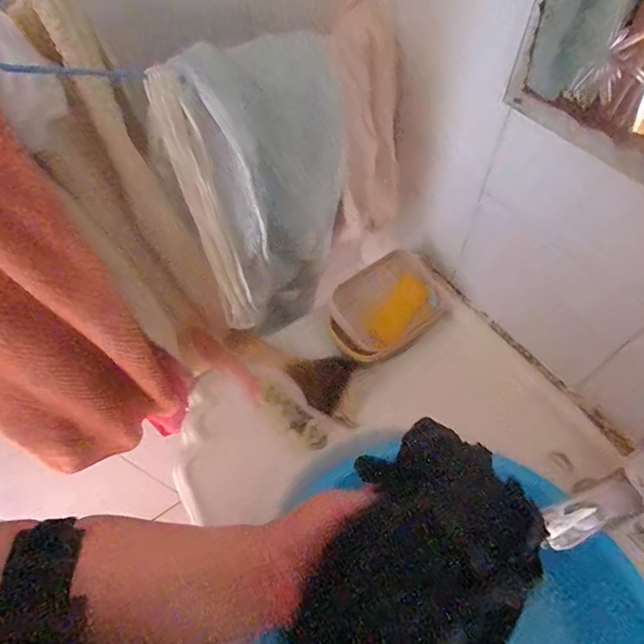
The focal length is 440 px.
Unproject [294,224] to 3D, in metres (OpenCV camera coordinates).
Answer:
(-0.029, -0.100, 0.450)

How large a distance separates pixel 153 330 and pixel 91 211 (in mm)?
153

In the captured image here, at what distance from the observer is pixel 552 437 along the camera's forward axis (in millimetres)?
508

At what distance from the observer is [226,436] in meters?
0.51

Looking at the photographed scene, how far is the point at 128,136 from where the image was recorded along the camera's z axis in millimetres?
331

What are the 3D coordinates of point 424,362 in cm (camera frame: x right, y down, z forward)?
(13.2, 5.2, 56.3)

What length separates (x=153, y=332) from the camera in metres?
0.48

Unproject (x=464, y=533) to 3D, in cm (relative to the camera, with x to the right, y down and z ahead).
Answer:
(10.2, 15.2, 31.5)

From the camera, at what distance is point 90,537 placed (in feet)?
0.91

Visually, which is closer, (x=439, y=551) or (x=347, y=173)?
(x=439, y=551)

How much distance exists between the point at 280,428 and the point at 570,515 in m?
0.29

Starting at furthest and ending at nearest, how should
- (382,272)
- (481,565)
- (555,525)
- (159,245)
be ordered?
(382,272), (159,245), (555,525), (481,565)

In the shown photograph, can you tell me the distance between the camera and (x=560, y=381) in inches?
20.15

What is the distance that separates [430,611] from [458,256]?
1.351 feet

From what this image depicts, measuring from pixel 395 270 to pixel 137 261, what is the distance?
319mm

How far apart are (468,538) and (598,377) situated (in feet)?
0.92

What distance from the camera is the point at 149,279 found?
1.429 ft

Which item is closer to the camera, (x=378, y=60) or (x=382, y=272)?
(x=378, y=60)

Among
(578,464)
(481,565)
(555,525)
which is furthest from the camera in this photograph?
(578,464)

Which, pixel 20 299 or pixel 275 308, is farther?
pixel 275 308

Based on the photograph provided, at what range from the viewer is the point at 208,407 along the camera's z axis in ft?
1.70

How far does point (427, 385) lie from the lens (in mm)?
559

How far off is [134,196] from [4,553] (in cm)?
26.7
